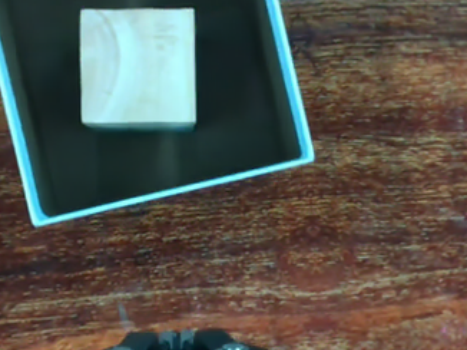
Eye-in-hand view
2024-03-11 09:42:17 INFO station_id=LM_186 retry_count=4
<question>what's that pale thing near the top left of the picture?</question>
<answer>a square block</answer>
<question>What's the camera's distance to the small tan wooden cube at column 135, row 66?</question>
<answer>approx. 33.6 cm</answer>
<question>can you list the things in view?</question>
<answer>pale block, dark blue-rimmed tray, wooden surface, dark gripper tips</answer>
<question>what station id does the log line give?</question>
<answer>the station id is LM_186.</answer>
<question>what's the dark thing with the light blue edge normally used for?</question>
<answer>holding small items</answer>
